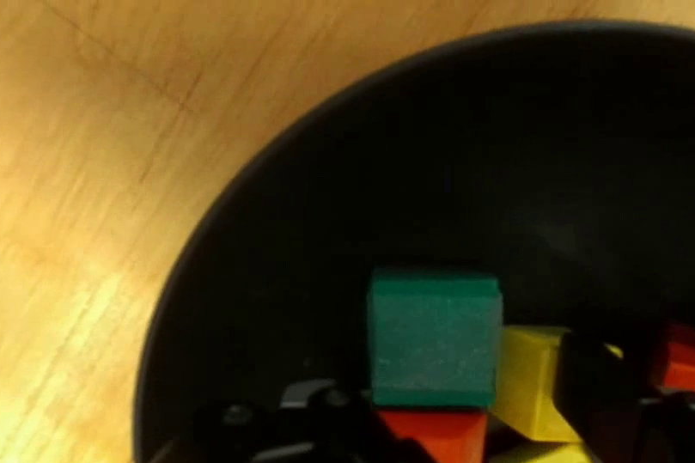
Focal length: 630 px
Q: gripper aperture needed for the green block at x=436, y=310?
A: About 33 mm
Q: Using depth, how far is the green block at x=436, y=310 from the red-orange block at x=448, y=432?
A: About 31 mm
